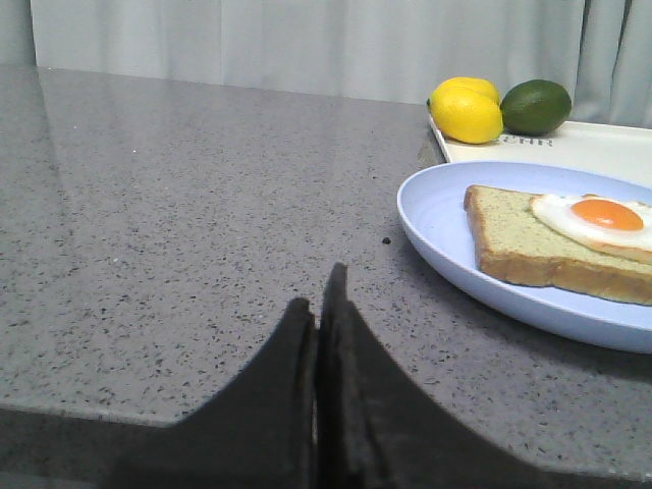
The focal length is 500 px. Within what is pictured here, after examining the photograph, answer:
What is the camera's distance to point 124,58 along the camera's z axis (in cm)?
75.5

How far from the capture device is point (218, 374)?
0.212 metres

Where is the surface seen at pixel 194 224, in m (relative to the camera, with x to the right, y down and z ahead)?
(-0.089, 0.002, 0.337)

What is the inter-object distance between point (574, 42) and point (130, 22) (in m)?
0.625

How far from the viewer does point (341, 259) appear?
30.8 cm

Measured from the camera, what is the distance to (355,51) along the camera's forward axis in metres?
0.730

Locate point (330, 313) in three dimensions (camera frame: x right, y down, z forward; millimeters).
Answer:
(1, 21, 113)

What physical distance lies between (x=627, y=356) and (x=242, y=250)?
0.213 metres

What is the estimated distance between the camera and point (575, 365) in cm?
23.4

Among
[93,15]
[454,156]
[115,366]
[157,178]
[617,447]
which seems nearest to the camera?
[617,447]

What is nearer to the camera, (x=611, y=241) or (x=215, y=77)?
(x=611, y=241)

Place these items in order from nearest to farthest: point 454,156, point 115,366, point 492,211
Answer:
point 115,366 < point 492,211 < point 454,156

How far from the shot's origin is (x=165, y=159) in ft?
1.470

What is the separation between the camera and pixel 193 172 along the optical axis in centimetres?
42.5

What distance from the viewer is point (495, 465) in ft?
0.200

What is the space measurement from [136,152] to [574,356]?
38.7 centimetres

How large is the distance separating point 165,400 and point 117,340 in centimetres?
4.6

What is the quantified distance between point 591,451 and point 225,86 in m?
0.692

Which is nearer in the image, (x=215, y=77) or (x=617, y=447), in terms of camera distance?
(x=617, y=447)

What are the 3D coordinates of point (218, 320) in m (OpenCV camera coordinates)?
(-0.053, 0.048, 0.245)

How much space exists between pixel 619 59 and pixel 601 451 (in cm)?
67.7

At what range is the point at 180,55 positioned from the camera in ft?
2.443

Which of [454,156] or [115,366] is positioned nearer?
[115,366]
